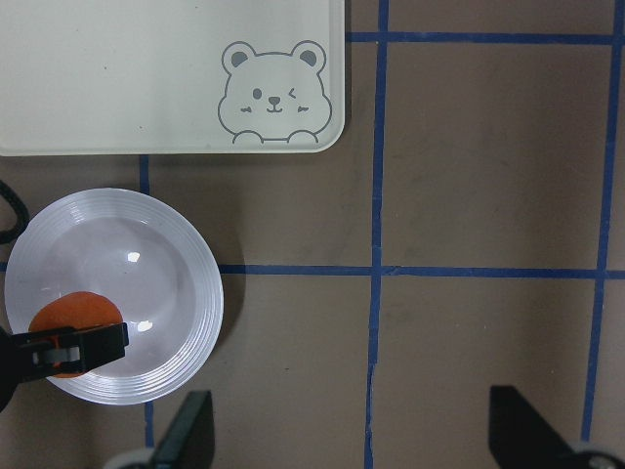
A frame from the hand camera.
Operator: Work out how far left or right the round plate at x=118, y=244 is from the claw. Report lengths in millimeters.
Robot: That's 218 mm left.
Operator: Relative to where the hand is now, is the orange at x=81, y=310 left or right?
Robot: Going by the photo, left.
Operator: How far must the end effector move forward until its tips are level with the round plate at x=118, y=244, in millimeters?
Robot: 317 mm ahead.
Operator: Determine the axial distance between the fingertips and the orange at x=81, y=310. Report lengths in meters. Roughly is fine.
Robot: 0.24 m in the pointing direction.
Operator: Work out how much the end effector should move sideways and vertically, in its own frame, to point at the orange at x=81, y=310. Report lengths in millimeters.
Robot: Move the gripper 219 mm left and 31 mm down.
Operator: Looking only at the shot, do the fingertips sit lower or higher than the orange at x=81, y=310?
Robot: The fingertips are lower in the shot.
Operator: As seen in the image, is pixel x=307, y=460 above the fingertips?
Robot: No.
